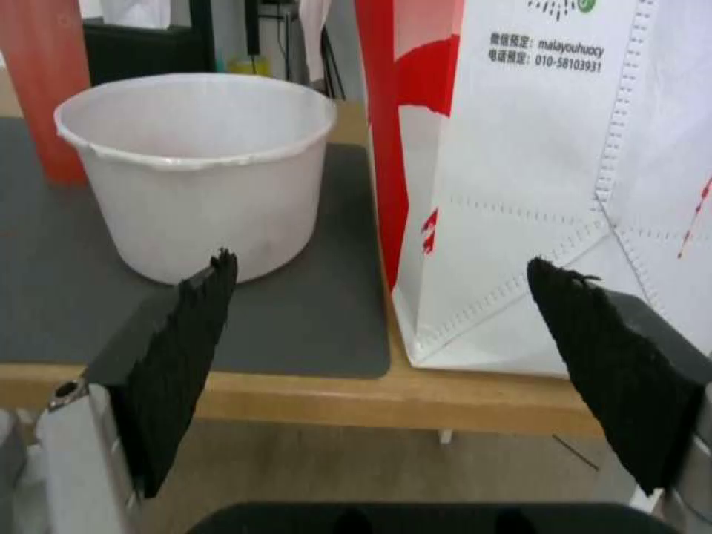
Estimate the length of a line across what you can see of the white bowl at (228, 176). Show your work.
Actual size ≈ 17.9 cm
Opposite edges: (88, 180), (321, 175)
Size in pixels = √((321 − 88)² + (180 − 175)²) = 233 px
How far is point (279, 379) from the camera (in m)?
0.251
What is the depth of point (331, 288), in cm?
32.4
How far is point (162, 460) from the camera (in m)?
0.080
